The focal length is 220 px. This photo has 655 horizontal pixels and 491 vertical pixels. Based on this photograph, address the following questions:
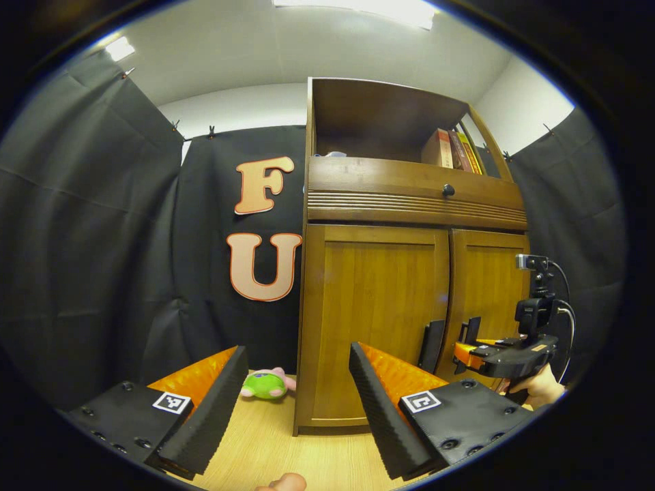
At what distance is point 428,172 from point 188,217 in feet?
3.187

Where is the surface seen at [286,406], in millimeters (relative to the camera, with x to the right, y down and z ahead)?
(-107, 595, 519)

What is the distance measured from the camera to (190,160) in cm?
95.4

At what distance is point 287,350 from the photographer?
2.968 feet

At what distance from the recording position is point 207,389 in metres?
0.073

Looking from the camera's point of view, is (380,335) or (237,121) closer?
(380,335)

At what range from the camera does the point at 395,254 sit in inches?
15.28

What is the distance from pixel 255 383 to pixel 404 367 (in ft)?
2.183

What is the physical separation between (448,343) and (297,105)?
163.1 centimetres

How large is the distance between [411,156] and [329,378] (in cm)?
98.1

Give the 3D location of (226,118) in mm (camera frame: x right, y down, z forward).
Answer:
(-660, -1010, 1153)

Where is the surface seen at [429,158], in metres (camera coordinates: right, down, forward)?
(0.412, -0.381, 0.730)

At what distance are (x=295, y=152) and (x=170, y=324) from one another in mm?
1104

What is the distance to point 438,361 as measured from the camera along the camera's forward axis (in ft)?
1.130

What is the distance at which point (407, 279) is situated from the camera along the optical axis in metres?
0.384

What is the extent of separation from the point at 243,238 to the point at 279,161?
481 mm

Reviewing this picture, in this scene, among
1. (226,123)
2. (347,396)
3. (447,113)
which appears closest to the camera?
(347,396)

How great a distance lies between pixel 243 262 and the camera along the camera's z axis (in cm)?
92.2

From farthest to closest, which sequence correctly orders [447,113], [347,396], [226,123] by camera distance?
[226,123]
[447,113]
[347,396]

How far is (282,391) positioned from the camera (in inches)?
21.68

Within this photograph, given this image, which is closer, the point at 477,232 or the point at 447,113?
the point at 477,232

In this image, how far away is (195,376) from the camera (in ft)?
0.267

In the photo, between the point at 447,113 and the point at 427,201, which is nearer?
the point at 427,201
